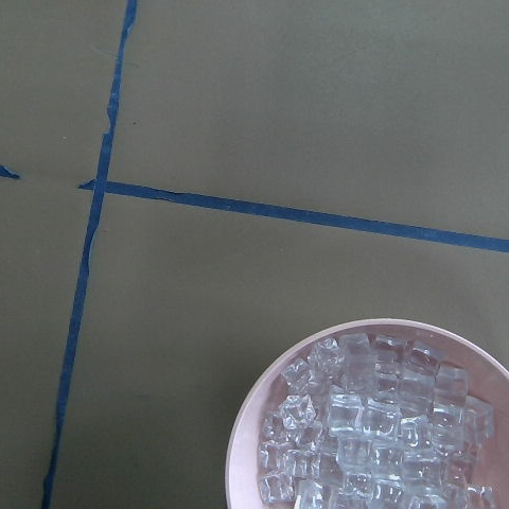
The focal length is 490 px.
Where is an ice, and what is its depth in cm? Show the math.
Position in the image: (276, 488)
Edges: (259, 488), (292, 485)
Apparent span = sqrt((292 - 259)**2 + (488 - 485)**2) = 33 px
Actual span ~ 2.4 cm
Depth = focal length * actual span / apparent span = 490 * 2.4 / 33 = 35.6 cm
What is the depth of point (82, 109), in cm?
42.9
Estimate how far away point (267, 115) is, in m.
0.413
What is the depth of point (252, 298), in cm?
41.0
